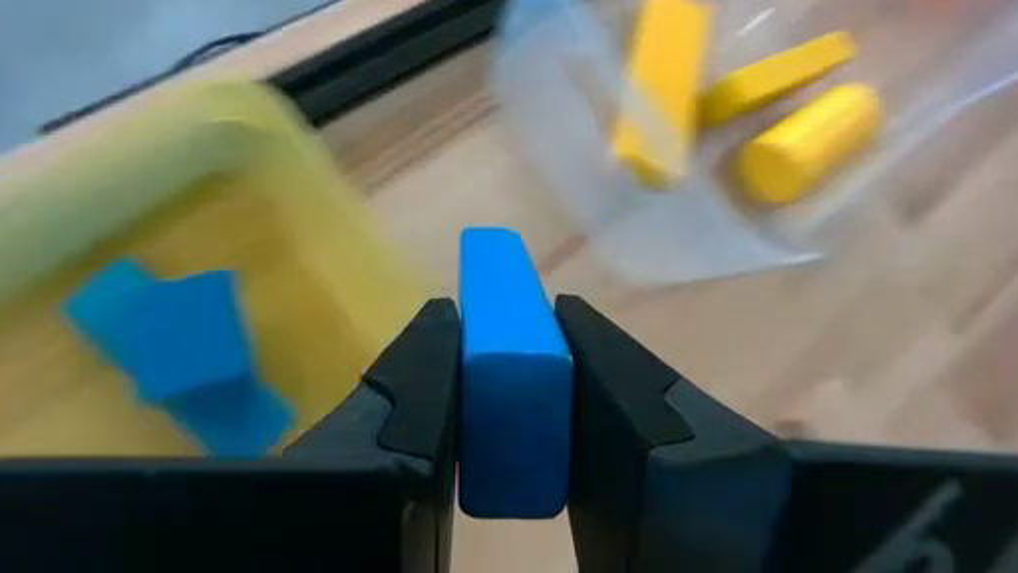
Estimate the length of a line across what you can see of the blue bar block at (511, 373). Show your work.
True size ≈ 1.4 cm
Edges: (462, 373), (571, 373)
Size in the image = 571 - 462 = 109 px
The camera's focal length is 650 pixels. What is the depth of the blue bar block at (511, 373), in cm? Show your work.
Depth = focal length × true size / size in the image = 650 × 1.4 / 109 = 8.3 cm
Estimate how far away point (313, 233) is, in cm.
21.9
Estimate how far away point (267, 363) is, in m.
0.217
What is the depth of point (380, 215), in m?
0.244
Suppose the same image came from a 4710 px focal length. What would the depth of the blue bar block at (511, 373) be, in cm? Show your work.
Depth = focal length × true size / size in the image = 4710 × 1.4 / 109 = 60.5 cm
